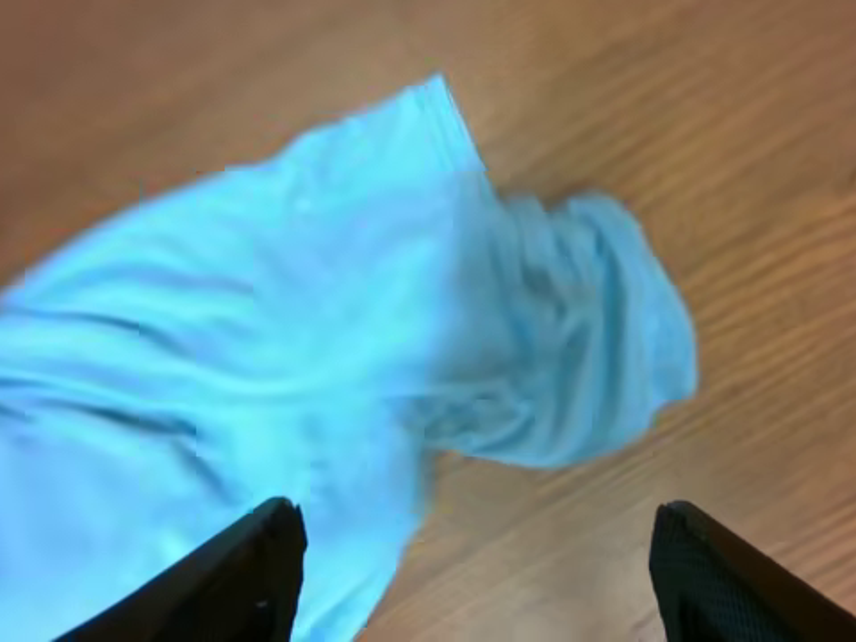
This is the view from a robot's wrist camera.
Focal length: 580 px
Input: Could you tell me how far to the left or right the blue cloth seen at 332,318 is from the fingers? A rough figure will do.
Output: 8 centimeters to the left.
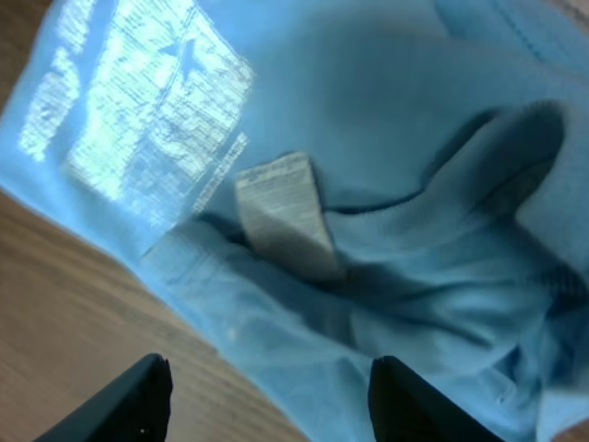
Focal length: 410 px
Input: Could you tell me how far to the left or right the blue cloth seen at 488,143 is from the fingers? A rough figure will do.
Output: 7 centimeters to the right.
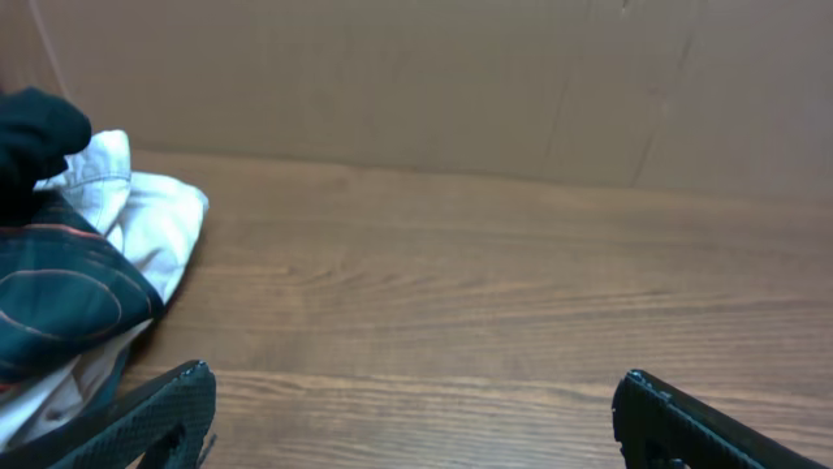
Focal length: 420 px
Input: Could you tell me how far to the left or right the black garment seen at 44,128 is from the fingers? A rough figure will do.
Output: 21 centimeters to the left.
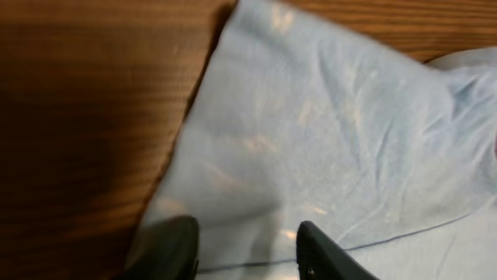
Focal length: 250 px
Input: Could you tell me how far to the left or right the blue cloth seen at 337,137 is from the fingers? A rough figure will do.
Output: 4 centimeters to the right.
